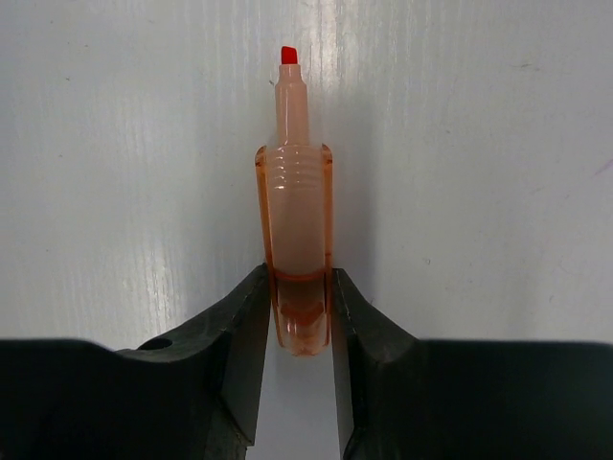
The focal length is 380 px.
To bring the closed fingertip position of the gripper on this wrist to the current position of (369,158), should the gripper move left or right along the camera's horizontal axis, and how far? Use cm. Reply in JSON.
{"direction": "right", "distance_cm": 2.6}

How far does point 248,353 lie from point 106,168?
0.088 meters

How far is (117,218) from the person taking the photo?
14.1 centimetres

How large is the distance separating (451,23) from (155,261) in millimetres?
137

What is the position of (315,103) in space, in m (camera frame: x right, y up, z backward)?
(0.000, 0.043, -0.131)

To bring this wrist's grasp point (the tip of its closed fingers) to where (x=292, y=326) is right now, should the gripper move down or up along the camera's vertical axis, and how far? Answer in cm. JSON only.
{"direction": "down", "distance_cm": 1.9}

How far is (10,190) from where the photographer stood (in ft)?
0.453

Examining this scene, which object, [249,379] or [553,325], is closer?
[249,379]

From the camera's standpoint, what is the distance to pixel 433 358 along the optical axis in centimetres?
3.3

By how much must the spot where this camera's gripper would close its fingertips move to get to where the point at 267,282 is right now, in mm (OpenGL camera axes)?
(-11, 0, 15)

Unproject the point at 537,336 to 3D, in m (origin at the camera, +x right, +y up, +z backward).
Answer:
(0.095, -0.046, -0.158)

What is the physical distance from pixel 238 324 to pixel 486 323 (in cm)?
11.3

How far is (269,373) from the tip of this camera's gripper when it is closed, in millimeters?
47

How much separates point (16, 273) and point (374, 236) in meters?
0.142

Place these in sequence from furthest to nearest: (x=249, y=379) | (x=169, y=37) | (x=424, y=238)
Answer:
(x=424, y=238) → (x=169, y=37) → (x=249, y=379)

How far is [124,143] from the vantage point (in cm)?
13.4

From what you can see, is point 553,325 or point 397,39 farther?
point 553,325

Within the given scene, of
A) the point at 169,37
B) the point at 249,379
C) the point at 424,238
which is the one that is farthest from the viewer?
the point at 424,238

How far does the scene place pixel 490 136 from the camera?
0.135 metres

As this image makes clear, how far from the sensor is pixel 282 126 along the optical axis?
5.02 inches

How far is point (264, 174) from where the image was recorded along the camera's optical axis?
13.2cm

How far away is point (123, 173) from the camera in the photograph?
0.449ft

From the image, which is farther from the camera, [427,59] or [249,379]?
[427,59]

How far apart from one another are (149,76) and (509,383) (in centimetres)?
13.8

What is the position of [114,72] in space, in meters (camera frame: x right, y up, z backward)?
(-0.069, 0.053, -0.128)

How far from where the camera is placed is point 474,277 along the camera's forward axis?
15.0cm

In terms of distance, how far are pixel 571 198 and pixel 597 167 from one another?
0.014 metres
